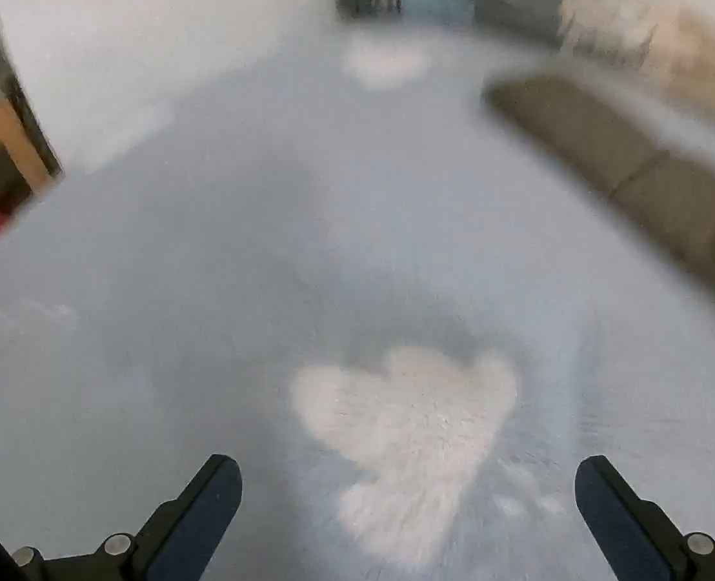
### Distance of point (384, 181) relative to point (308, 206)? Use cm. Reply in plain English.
Measured in 3D, the distance from point (308, 206) to point (384, 181) is 5.6 cm.

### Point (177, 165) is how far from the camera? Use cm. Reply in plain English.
The z-distance from the camera to point (177, 165) is 33.1 cm.

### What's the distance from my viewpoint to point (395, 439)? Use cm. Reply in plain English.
The distance between the lens and point (395, 439) is 15.7 cm.

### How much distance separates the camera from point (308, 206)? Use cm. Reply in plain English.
From where the picture was taken, point (308, 206) is about 26.2 cm away.

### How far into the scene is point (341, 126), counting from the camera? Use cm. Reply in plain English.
From where the picture was taken, point (341, 126) is about 33.4 cm away.

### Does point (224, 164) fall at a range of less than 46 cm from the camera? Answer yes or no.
Yes.

